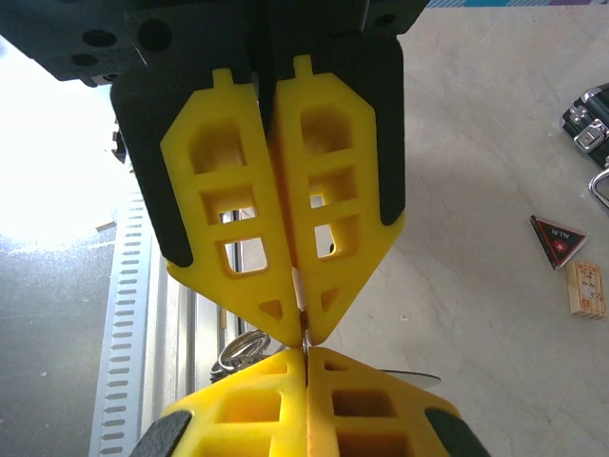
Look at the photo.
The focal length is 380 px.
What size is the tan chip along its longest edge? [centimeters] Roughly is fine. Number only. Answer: 6
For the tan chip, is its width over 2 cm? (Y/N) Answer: Y
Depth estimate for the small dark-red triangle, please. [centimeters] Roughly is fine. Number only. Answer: 43
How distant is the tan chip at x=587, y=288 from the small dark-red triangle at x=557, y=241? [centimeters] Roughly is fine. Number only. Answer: 6
